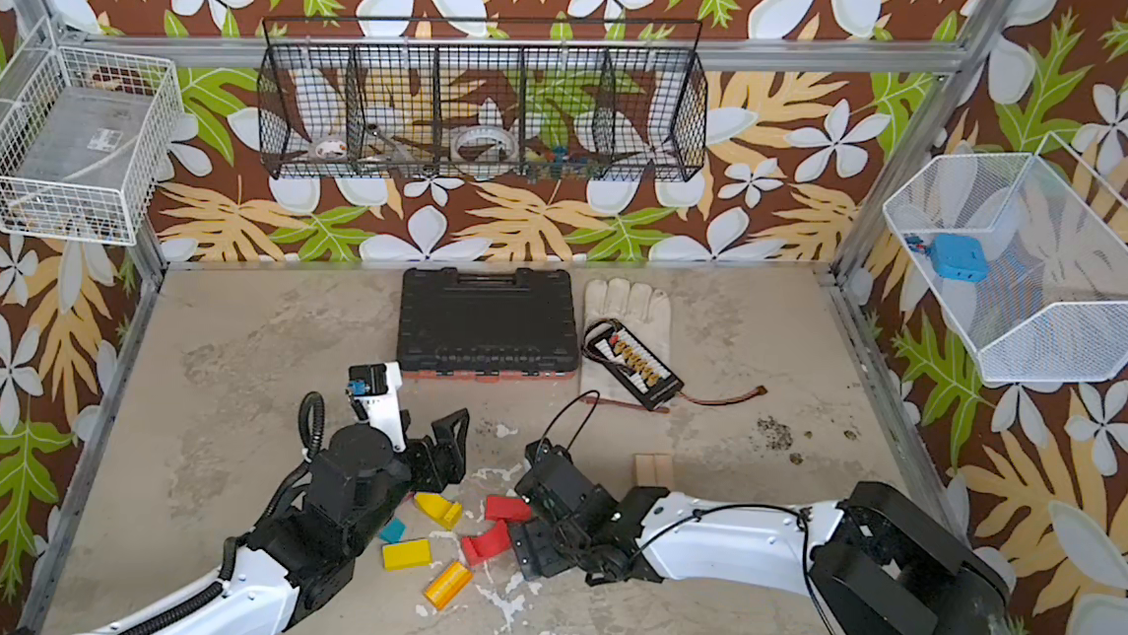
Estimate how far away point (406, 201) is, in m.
1.167
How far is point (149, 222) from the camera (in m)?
1.192
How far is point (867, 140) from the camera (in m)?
1.081
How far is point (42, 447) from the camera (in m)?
0.949
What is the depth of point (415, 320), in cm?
110.3
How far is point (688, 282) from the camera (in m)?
1.214
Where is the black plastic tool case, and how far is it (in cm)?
(521, 321), 109.7 cm
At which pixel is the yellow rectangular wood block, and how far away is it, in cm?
(417, 553), 90.8 cm
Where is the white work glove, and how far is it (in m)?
(645, 313), 1.149 m
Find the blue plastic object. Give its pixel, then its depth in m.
(956, 256), 0.875 m
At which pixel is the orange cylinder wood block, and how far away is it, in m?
(445, 589), 0.875 m
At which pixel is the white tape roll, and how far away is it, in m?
(469, 141), 1.003 m
